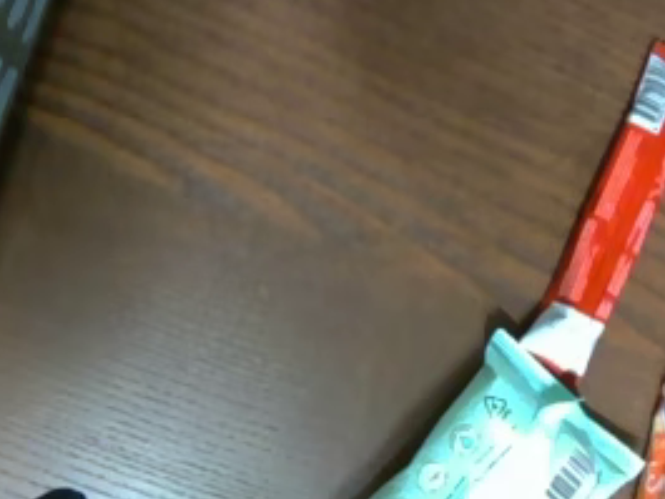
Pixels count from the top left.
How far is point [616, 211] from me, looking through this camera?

About 0.332 m.

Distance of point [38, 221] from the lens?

About 0.336 m.

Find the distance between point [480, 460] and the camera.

About 0.316 m.

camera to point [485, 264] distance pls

About 0.341 m.

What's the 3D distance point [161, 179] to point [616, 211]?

About 0.187 m.

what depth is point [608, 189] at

About 0.333 m.

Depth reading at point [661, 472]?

About 0.326 m.

